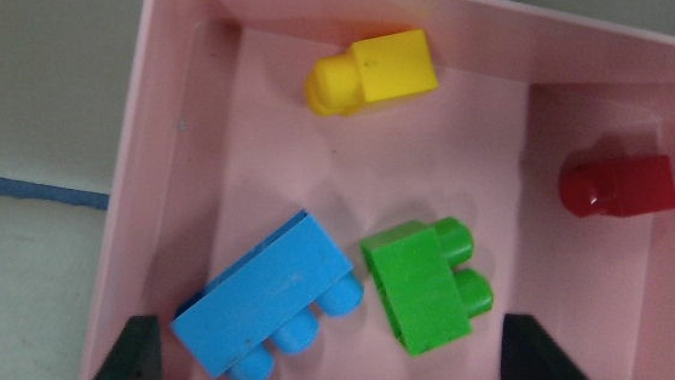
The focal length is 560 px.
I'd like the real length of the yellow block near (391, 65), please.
0.072 m

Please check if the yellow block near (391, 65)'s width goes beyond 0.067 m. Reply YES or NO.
NO

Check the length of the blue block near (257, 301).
0.092 m

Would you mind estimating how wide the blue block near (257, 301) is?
0.059 m

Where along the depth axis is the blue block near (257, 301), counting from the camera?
0.292 m

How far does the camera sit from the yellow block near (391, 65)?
0.288 m

